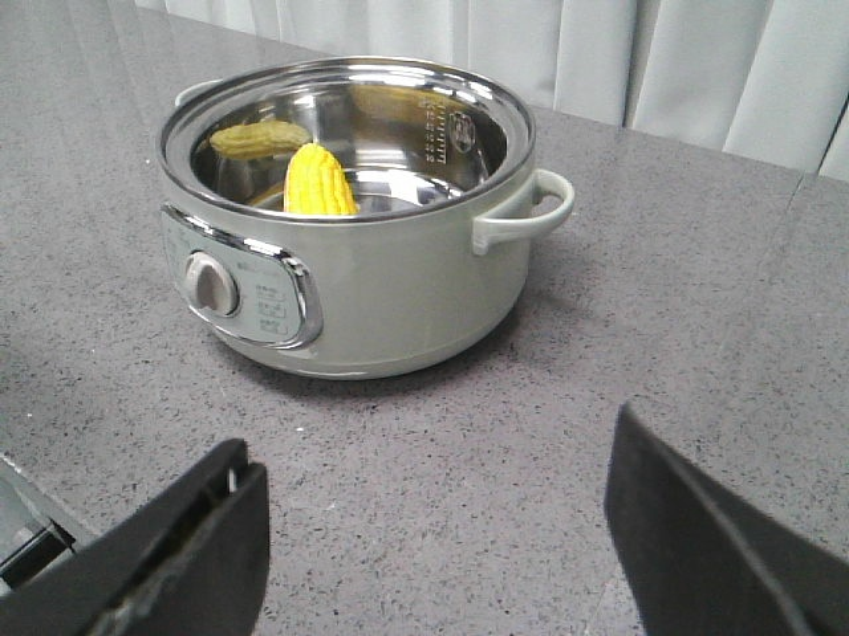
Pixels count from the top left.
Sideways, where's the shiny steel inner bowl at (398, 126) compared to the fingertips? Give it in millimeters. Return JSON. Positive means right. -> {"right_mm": -24}
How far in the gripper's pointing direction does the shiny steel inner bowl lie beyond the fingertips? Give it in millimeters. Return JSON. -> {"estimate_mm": 438}
